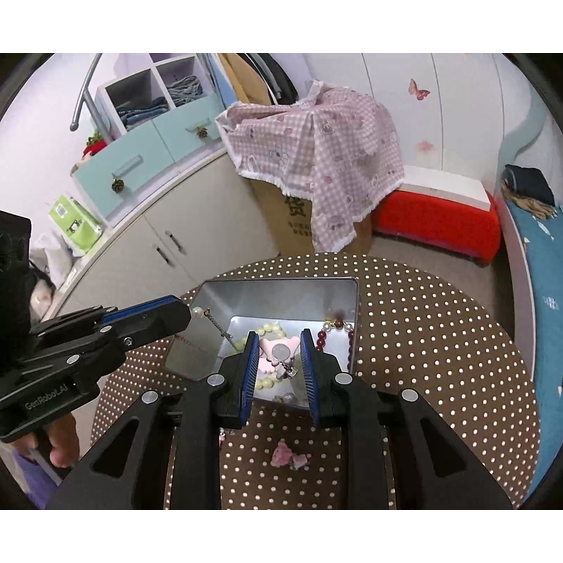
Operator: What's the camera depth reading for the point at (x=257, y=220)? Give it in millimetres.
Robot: About 1086 millimetres
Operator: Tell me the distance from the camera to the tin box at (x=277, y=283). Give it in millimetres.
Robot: About 176 millimetres
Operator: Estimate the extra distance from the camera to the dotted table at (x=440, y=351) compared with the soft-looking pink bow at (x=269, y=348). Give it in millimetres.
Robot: About 25 millimetres
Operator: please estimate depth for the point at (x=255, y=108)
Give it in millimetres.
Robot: About 725 millimetres
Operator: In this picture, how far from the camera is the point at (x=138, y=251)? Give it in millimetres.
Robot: About 666 millimetres
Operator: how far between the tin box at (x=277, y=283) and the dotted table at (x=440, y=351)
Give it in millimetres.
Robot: About 159 millimetres
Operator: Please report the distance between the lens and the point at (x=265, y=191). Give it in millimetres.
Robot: About 943 millimetres
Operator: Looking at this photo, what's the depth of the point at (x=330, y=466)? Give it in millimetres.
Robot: About 123 millimetres
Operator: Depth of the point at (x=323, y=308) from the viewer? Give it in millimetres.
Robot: About 189 millimetres
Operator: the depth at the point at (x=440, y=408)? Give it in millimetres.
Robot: About 118 millimetres
